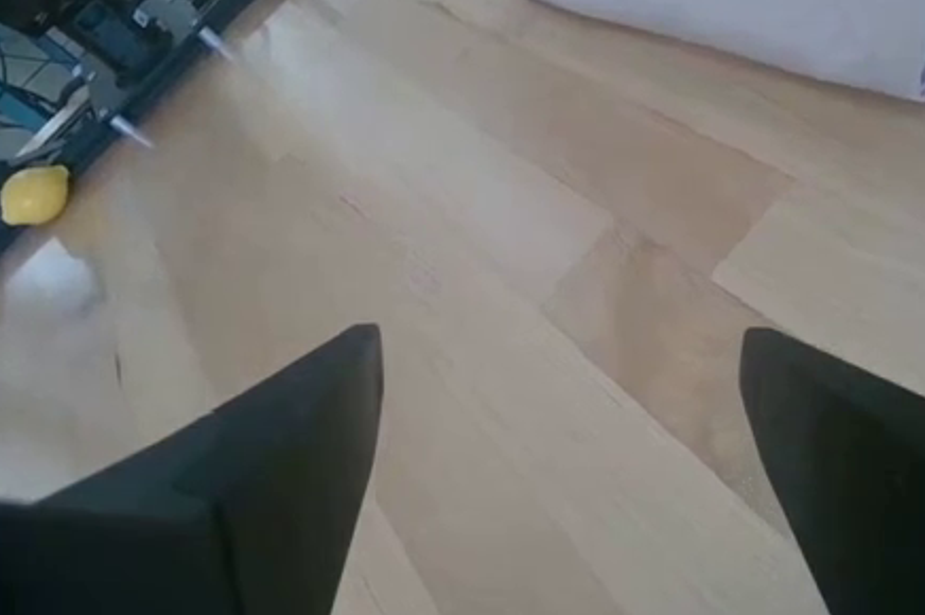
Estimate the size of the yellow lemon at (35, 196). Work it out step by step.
True span ≈ 4.6 cm
Edge pixels: (35, 168), (35, 223)
Span in the image = 223 − 168 = 55 px
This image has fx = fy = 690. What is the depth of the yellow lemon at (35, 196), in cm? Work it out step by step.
Distance from the camera = focal length × true span ÷ span in the image = 690 × 4.6 ÷ 55 = 57.7 cm
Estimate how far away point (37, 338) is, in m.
0.484
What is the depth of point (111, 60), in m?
0.585
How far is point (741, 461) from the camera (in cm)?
20.0
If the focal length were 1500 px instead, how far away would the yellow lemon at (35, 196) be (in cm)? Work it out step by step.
Distance from the camera = focal length × true span ÷ span in the image = 1500 × 4.6 ÷ 55 = 125.5 cm
